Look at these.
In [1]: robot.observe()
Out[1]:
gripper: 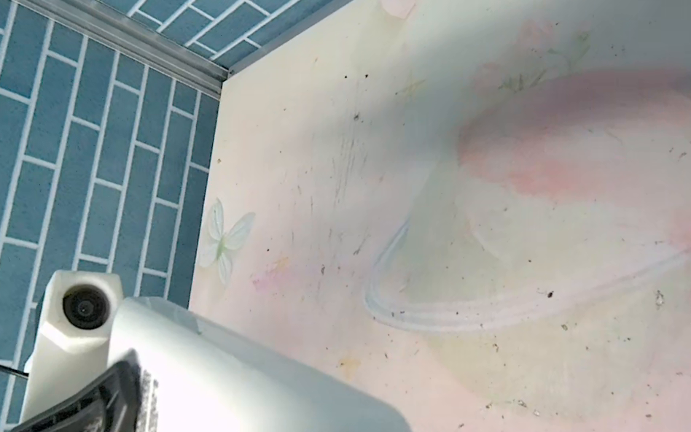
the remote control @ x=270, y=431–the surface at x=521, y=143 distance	29.7 cm
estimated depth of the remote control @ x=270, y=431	8.5 cm
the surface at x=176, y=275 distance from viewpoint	65.7 cm
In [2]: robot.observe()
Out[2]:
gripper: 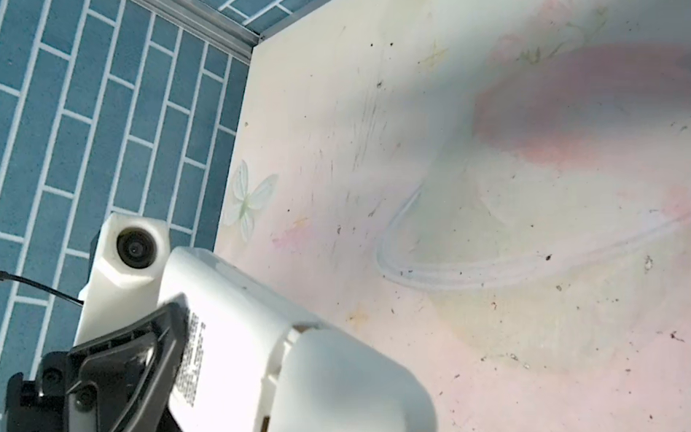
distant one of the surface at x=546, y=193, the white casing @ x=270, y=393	the surface at x=546, y=193
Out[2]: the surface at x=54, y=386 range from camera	19.0 cm
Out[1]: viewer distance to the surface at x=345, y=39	50.5 cm
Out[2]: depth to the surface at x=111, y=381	18.3 cm
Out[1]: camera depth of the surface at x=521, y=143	34.1 cm
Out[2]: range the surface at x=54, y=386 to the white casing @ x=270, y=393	12.6 cm
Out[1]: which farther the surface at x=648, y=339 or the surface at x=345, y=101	the surface at x=345, y=101
